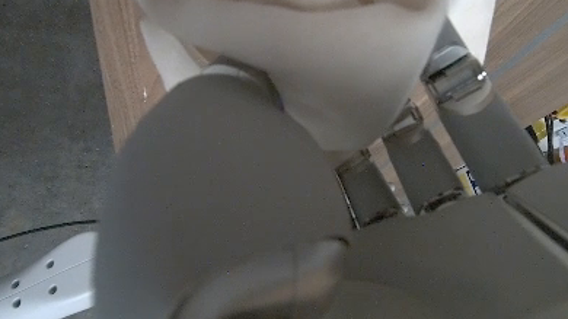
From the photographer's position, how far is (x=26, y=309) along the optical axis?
0.35 meters

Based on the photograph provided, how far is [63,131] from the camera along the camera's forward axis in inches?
34.48

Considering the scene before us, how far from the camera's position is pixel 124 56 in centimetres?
27.9

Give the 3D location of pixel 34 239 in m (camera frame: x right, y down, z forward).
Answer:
(-0.561, 0.163, 0.774)

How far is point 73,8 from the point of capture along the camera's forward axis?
3.304 ft

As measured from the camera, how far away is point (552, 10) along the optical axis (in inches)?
12.83

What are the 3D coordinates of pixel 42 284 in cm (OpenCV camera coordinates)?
(-24.5, 11.6, 35.3)

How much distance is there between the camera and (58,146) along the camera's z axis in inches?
33.87

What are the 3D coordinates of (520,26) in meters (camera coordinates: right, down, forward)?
(0.267, -0.138, 0.341)

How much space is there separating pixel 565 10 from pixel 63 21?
3.906 ft

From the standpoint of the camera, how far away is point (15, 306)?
0.35m

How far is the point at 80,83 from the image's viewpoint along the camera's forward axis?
0.93 metres

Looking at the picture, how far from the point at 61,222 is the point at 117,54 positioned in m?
0.69

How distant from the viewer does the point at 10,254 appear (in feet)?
2.47
